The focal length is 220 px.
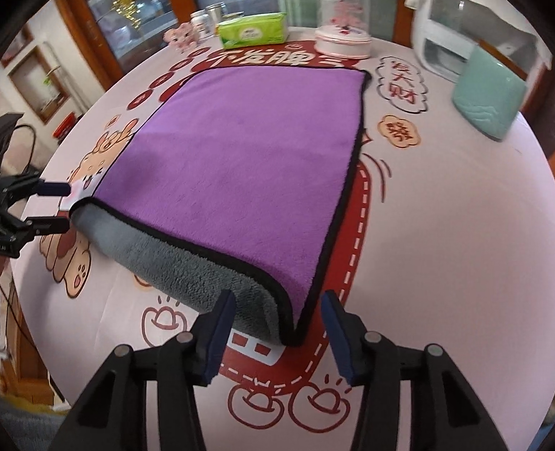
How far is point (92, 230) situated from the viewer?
17.0cm

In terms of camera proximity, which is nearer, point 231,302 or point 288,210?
point 231,302

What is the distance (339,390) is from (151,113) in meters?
0.41

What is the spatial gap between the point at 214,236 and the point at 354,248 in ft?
0.35

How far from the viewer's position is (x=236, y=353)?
0.13 meters

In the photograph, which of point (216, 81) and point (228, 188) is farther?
point (216, 81)

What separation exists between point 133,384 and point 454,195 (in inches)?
10.29

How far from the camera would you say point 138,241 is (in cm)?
15.7

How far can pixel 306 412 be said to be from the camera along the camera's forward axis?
10.8 cm

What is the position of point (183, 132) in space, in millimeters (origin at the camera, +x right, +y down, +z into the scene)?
(-111, -111, 228)

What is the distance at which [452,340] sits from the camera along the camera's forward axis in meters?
0.11

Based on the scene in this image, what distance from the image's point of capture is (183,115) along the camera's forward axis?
24.6 centimetres

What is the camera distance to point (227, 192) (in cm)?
18.2

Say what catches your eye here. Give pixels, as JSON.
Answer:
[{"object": "white appliance", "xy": [453, 43]}]

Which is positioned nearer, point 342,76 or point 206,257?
point 206,257

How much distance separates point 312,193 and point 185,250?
0.11 m

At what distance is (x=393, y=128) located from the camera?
0.20 metres

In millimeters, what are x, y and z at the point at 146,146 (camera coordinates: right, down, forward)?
(-165, -102, 230)
